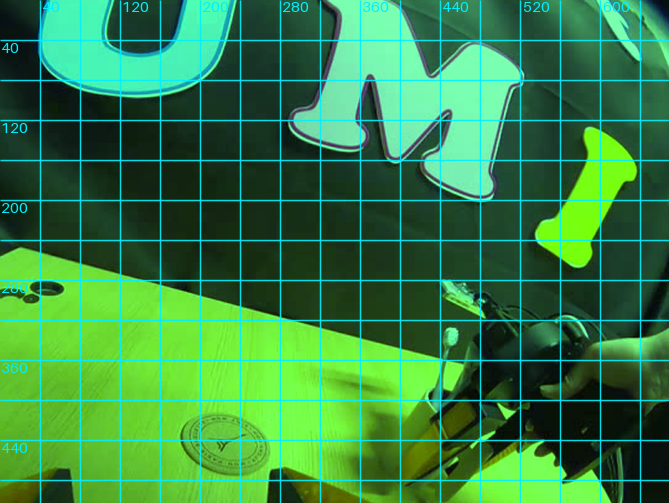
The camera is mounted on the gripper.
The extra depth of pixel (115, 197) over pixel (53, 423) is 11.5 inches.
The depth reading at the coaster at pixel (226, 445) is 12.9 inches.
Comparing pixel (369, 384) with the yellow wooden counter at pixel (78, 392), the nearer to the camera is the yellow wooden counter at pixel (78, 392).
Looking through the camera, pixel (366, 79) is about 21.7 inches away.
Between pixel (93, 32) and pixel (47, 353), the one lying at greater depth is pixel (93, 32).
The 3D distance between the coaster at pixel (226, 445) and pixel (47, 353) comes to 9.1 inches.
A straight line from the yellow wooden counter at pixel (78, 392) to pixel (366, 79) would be 23.5 inches long.
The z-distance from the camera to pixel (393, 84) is 22.1 inches.
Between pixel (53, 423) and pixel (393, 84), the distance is 25.6 inches.
